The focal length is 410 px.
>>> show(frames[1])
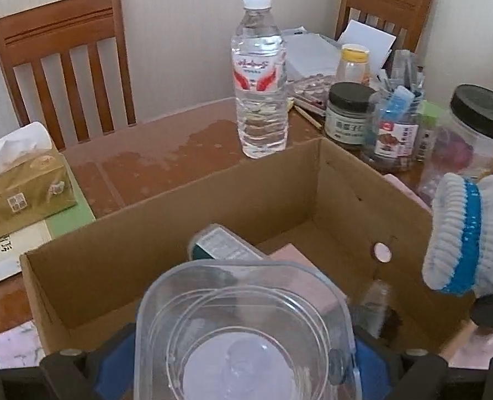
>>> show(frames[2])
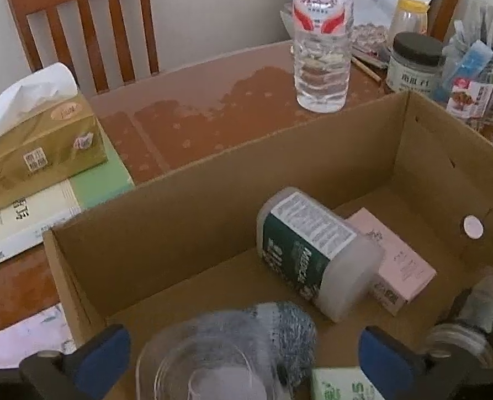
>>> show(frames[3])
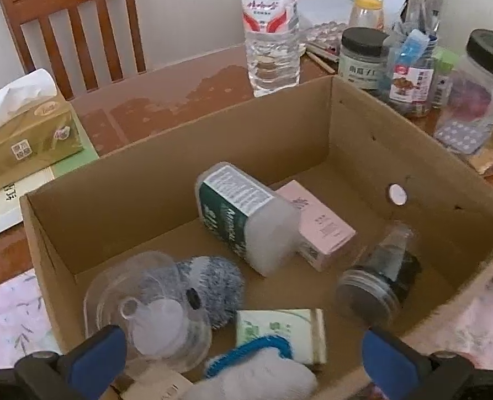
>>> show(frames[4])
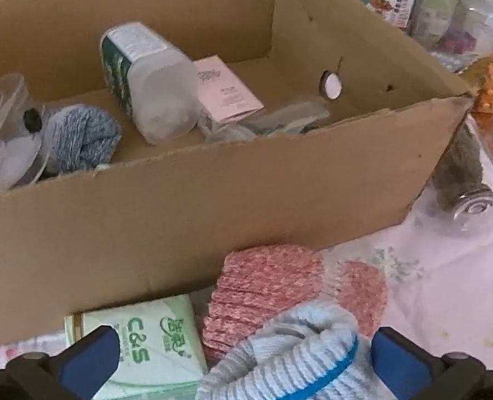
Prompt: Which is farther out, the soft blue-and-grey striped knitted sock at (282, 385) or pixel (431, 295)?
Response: Pixel (431, 295) sits farther back.

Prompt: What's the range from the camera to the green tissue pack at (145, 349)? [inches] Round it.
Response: Close to 7 in.

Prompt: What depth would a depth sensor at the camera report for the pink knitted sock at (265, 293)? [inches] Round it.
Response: 7 in or so.

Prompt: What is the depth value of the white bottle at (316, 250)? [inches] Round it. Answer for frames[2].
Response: Depth: 10 in.

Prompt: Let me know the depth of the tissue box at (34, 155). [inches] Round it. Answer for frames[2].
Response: 13 in.

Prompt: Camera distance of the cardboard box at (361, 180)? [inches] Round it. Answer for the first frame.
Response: Depth: 14 in.

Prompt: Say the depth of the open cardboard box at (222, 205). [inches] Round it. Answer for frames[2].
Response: Depth: 11 in.

